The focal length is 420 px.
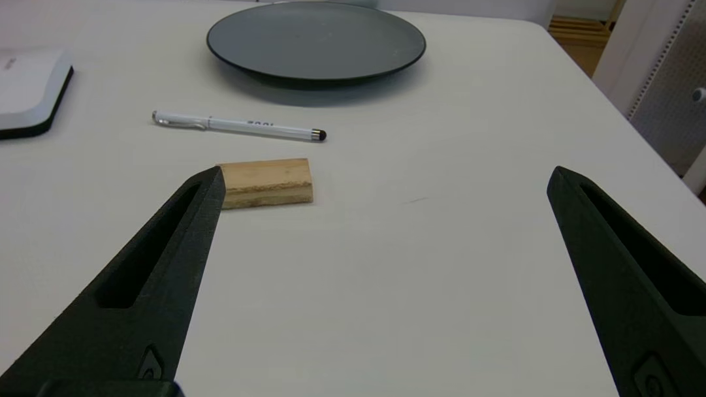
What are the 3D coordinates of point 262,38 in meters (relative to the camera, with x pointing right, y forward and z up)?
(-0.101, 0.465, 0.178)

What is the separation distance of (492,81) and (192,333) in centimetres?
36.6

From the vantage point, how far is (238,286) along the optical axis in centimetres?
20.7

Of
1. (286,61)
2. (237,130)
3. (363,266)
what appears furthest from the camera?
(286,61)

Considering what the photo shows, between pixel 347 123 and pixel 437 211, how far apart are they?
0.396 ft

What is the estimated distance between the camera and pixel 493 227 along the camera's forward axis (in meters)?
0.251

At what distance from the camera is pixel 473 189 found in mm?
281

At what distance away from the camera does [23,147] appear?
291 millimetres

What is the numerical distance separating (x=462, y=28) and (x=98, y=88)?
1.439 ft

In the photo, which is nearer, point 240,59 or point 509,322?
point 509,322

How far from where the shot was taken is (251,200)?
24.9cm

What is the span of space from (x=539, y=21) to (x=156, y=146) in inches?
21.47

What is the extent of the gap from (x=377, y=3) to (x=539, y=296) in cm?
49.9

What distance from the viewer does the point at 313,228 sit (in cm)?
24.3

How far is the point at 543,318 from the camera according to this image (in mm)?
203

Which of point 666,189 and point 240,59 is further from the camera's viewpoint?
point 240,59

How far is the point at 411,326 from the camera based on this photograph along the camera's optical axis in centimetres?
19.5

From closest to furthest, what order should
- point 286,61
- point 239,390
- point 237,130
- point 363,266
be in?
point 239,390 → point 363,266 → point 237,130 → point 286,61

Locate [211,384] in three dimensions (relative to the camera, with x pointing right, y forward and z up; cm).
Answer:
(-5.7, 16.8, -7.5)

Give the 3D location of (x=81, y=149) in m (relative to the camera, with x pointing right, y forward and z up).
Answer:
(-0.192, 0.294, 0.035)

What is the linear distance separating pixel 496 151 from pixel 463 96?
0.095 metres

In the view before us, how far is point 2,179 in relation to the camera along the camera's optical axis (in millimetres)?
263

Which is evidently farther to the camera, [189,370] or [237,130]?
[237,130]
